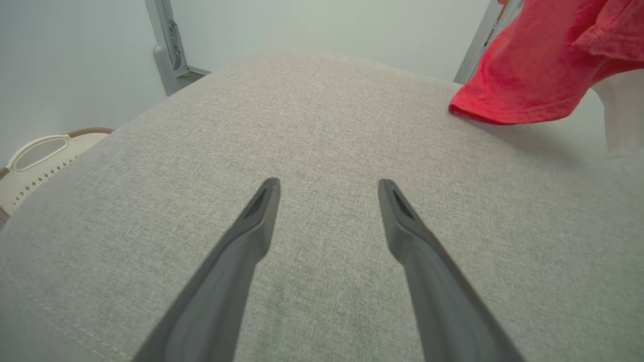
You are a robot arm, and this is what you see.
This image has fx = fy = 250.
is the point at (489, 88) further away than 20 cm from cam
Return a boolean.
True
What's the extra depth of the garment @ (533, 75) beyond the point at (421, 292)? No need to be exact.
About 18 cm
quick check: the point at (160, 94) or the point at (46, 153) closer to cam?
The point at (46, 153)
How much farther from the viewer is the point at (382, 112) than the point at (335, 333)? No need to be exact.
About 15 cm
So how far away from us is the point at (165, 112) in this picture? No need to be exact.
About 27 cm
